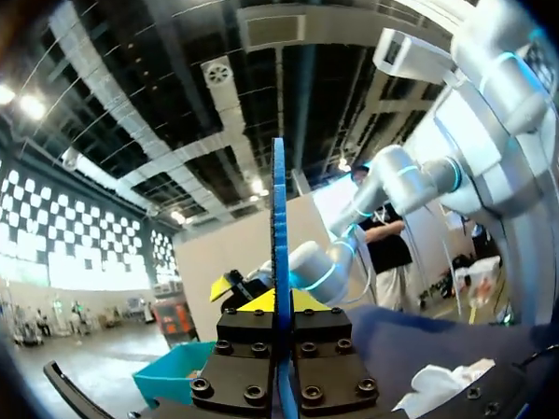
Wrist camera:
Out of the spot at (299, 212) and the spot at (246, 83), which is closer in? spot at (299, 212)
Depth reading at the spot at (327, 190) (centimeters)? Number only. 222
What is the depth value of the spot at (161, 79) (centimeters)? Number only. 288
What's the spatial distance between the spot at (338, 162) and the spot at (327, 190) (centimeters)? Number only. 465
